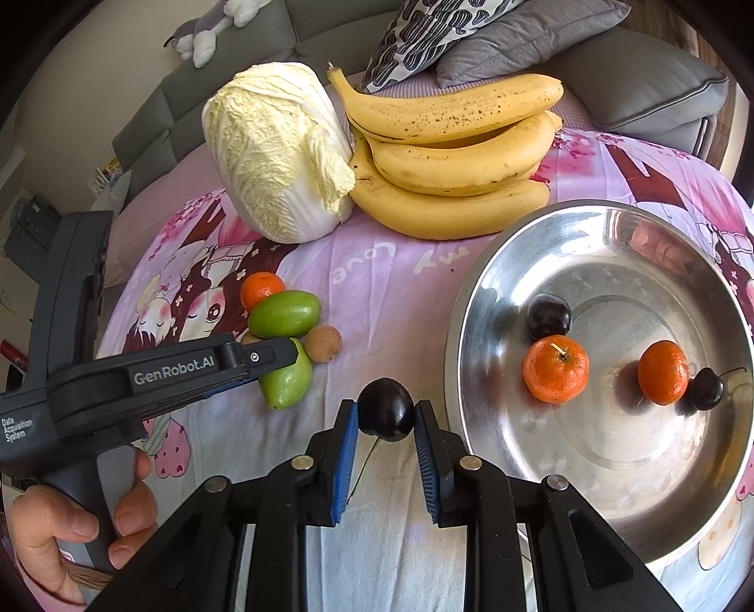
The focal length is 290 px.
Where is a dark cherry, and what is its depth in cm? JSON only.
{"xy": [386, 404], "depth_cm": 11.4}
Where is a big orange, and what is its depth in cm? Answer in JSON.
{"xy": [556, 364], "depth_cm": 12.5}
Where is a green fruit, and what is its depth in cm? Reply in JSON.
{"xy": [289, 313], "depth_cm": 19.8}
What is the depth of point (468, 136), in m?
0.17
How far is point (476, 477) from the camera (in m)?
0.07
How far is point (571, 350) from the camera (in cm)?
12.6
